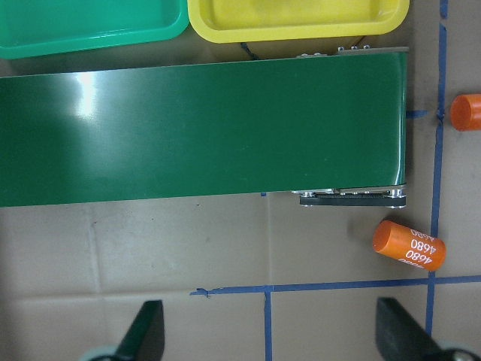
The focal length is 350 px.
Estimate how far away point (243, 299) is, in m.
0.507
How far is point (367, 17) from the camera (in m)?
0.440
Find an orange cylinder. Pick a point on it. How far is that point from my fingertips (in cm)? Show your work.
Where the fingertips would meet: pixel (268, 308), depth ≈ 16.0 cm
Orange cylinder: pixel (403, 244), depth ≈ 45.6 cm
Ahead = object depth - fingertip depth = 45.6 - 16.0 = 29.6 cm
Right of the fingertips ≈ 19.7 cm
Down from the fingertips ≈ 2.7 cm
Distance = √(ahead² + right² + down²) = √(29.6² + 19.7² + 2.7²) = 35.7 cm
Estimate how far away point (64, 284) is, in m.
0.502
